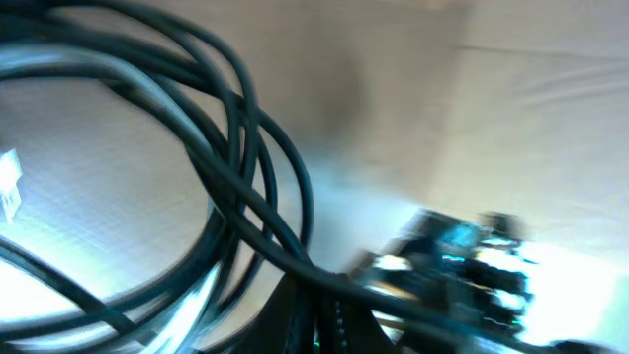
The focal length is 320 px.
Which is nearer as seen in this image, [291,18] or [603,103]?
[291,18]

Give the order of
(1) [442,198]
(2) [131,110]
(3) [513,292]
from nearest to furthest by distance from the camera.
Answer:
(2) [131,110]
(3) [513,292]
(1) [442,198]

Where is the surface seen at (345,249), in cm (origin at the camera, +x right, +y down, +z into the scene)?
(4.6, 10.7, 47.3)

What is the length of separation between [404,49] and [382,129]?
11.1 centimetres

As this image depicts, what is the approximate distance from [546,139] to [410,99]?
1.162 ft

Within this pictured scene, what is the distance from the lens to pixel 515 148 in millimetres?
691

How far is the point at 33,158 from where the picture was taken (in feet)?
0.477

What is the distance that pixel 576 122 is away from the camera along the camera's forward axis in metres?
0.615

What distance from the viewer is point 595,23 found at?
0.553m

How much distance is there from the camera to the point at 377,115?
428 millimetres

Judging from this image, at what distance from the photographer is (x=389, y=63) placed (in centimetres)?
41.4

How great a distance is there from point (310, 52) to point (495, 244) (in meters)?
0.231

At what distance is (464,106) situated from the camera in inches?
28.35

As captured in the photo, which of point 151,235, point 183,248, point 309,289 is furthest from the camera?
point 183,248

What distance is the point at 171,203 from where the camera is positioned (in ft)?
0.694

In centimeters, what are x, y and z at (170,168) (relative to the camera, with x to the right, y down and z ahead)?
(-9.1, -0.5, 20.4)

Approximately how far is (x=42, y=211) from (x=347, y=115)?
0.285 m

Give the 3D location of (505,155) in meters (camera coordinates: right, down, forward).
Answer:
(0.426, -0.047, 0.707)

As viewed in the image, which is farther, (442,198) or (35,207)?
(442,198)

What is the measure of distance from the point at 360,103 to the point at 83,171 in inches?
11.48

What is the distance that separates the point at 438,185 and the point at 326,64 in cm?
61.5

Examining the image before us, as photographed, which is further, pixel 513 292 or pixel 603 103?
pixel 603 103

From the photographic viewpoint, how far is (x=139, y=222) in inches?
7.77
